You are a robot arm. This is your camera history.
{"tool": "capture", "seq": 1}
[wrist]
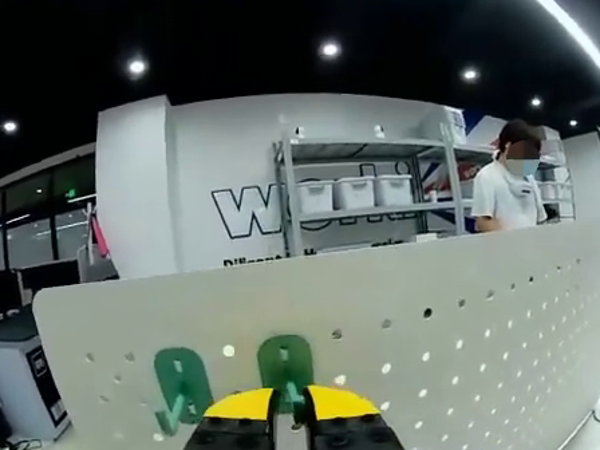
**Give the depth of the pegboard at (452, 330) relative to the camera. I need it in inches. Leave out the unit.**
5.4

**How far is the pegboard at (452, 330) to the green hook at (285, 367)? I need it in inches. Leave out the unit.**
3.8

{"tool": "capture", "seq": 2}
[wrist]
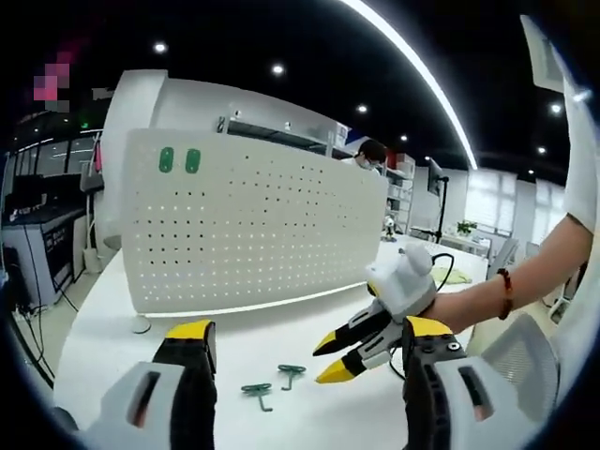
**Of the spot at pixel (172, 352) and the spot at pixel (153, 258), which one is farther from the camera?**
spot at pixel (153, 258)

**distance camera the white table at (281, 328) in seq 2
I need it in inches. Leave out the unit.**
14.9

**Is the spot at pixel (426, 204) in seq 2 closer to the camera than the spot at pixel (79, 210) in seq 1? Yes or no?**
no

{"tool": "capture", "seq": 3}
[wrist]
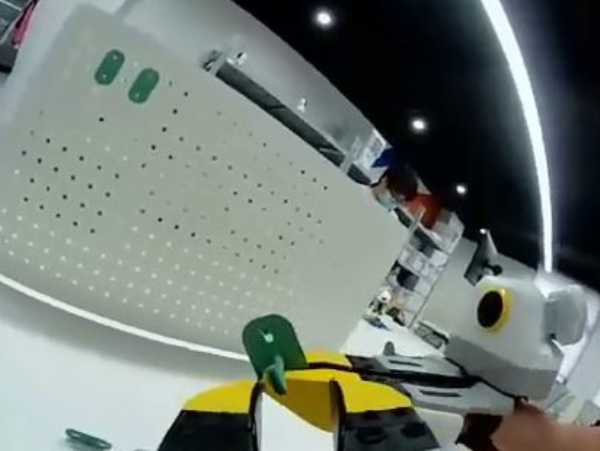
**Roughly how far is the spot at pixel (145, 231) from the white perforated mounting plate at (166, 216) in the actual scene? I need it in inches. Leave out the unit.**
1.4

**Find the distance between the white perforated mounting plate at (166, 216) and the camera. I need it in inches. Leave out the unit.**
14.7

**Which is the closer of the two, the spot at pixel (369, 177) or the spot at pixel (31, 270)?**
spot at pixel (31, 270)

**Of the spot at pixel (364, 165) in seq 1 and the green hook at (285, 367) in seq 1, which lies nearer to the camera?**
green hook at (285, 367) in seq 1

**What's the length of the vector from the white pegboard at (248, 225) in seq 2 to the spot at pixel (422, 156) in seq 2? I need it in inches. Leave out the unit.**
238.8

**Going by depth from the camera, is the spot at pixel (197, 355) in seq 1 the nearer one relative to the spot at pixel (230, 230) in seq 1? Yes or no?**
yes

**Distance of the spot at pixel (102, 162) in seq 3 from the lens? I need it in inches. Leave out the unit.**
12.2

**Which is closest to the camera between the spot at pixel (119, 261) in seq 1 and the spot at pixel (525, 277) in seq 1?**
spot at pixel (525, 277) in seq 1

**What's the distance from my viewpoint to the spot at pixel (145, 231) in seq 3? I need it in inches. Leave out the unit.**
14.3

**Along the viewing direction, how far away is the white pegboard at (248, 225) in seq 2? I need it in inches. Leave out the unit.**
15.2

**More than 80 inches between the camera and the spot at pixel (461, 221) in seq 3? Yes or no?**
yes

